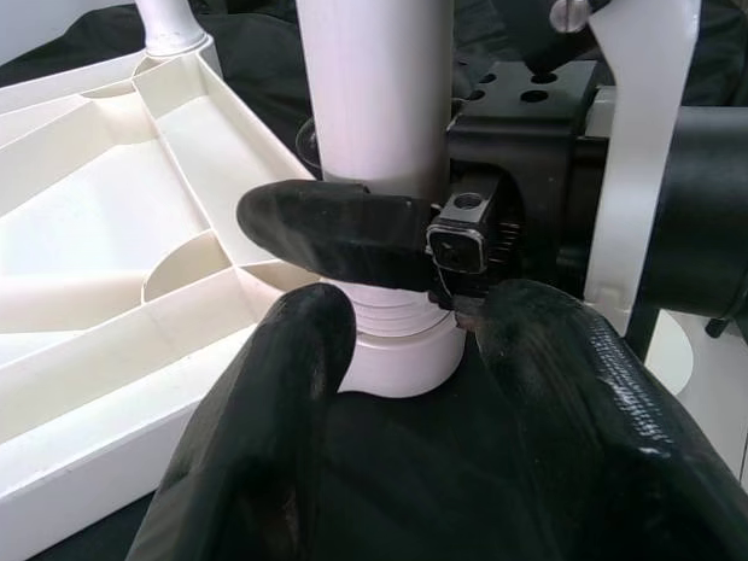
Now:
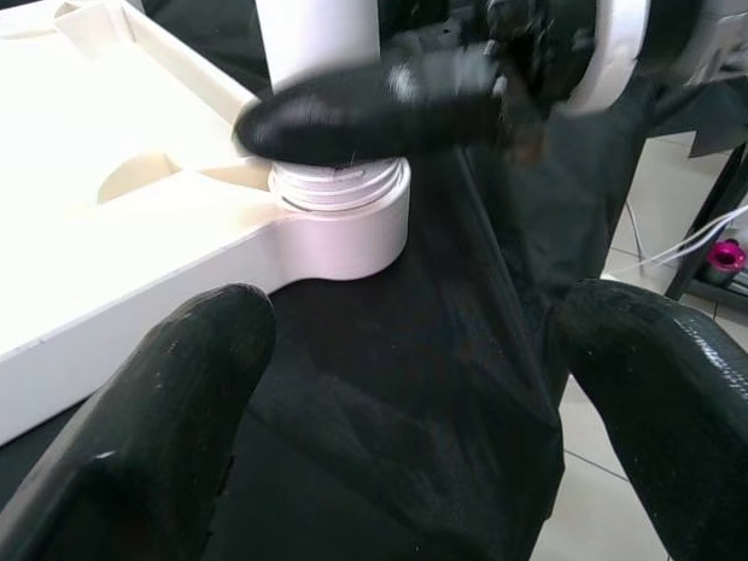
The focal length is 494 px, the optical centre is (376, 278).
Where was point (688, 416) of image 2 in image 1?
on the gripper
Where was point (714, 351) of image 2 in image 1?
on the gripper
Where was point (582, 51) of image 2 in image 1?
moved
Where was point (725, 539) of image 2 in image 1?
on the gripper
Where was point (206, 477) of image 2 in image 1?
on the gripper
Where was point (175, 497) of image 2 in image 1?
on the gripper
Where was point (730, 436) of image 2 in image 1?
on the gripper
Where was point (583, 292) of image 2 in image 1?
on the gripper
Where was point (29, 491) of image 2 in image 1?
on the gripper
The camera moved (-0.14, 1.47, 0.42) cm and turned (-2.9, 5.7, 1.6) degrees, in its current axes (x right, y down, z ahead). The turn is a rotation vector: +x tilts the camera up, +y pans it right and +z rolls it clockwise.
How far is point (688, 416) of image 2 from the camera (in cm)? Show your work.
Same point in image 1: it moves with the camera, so can't triangulate
Estimated depth ≈ 6.4 cm
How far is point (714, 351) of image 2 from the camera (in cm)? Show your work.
Same point in image 1: it moves with the camera, so can't triangulate
Estimated depth ≈ 6.6 cm
